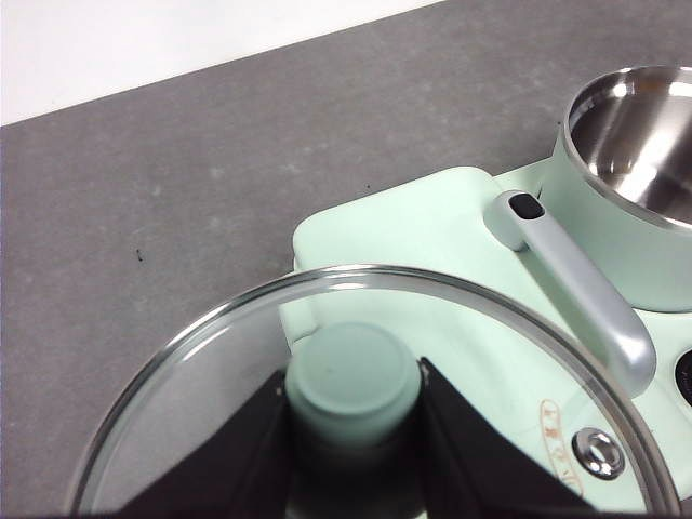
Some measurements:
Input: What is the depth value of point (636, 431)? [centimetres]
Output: 13.5 centimetres, roughly.
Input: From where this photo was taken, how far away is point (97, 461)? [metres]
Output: Looks like 0.137 metres.
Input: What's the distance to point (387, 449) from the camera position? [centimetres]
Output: About 10.2 centimetres.
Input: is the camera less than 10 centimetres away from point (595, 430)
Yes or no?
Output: No
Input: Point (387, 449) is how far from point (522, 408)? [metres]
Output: Around 0.066 metres.
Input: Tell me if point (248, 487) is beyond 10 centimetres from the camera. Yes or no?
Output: No
